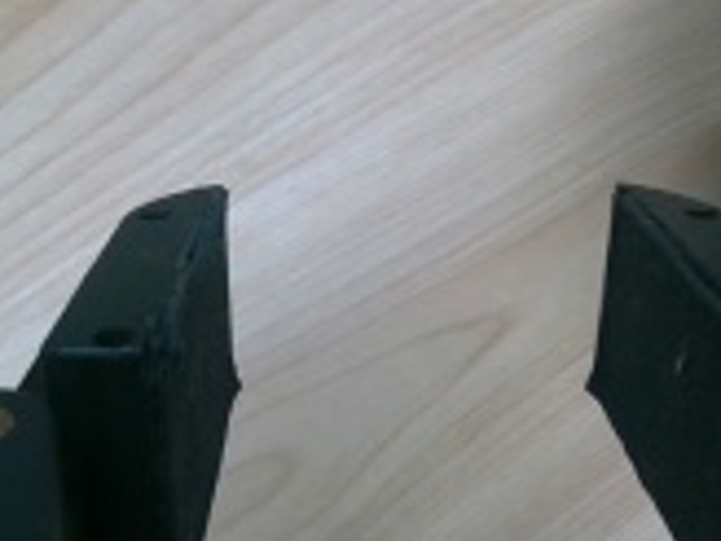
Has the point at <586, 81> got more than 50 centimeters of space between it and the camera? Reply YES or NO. NO
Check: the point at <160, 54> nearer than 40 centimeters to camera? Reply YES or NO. YES
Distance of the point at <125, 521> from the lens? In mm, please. around 81 millimeters
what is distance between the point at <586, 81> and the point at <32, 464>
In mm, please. around 169 millimeters
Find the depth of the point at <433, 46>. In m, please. around 0.211 meters
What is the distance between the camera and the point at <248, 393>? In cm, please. around 17.2 centimeters
